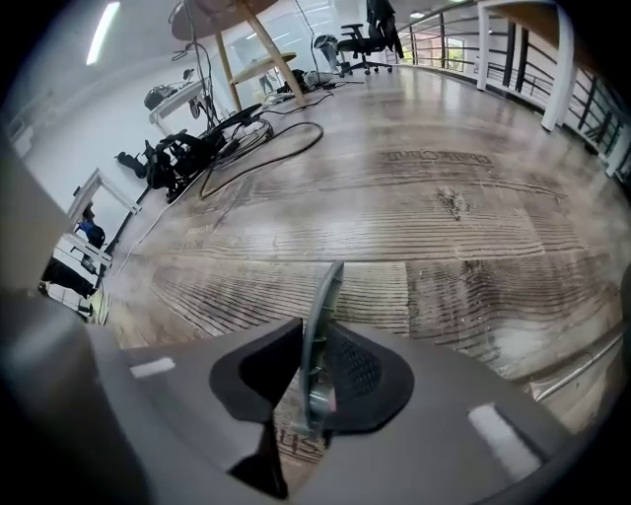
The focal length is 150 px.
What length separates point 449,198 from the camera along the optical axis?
63.6 cm

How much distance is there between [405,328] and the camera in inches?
18.17

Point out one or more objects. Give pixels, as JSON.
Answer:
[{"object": "pole", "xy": [577, 372]}]
